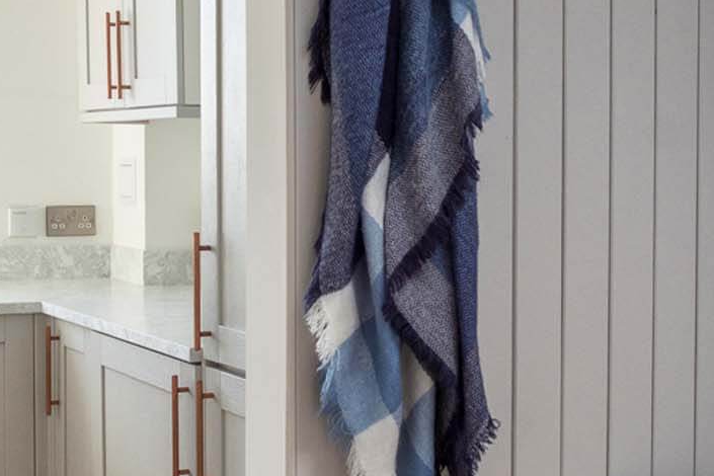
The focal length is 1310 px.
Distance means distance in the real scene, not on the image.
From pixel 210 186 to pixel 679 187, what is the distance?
829mm

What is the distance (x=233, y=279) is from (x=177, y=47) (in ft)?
2.70

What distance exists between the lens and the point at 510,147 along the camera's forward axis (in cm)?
182

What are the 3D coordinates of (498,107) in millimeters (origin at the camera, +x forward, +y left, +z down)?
(1816, -196, -180)

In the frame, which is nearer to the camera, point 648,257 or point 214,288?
point 648,257

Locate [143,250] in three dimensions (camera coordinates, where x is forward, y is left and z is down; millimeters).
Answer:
(3607, 585, 35)

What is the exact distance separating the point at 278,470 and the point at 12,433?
166 cm

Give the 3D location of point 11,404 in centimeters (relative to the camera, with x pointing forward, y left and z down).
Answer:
(320, 84, 41)

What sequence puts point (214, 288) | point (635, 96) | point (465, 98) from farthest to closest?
1. point (214, 288)
2. point (635, 96)
3. point (465, 98)

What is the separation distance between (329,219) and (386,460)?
0.31m

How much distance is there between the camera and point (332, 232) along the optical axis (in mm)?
1634

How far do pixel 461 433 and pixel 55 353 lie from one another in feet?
5.63

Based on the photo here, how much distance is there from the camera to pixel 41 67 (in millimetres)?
3788

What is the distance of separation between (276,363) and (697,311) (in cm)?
70

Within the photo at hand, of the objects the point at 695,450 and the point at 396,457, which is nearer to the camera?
the point at 396,457

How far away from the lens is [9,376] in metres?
3.20

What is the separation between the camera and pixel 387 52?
64.9 inches

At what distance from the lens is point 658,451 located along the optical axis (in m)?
1.99

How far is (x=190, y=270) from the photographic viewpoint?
12.2ft

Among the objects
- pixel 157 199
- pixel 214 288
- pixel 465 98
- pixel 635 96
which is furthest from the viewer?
pixel 157 199

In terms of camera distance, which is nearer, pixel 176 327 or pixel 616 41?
pixel 616 41

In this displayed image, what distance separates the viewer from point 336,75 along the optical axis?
1639mm

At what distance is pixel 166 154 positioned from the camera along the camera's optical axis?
11.9 ft
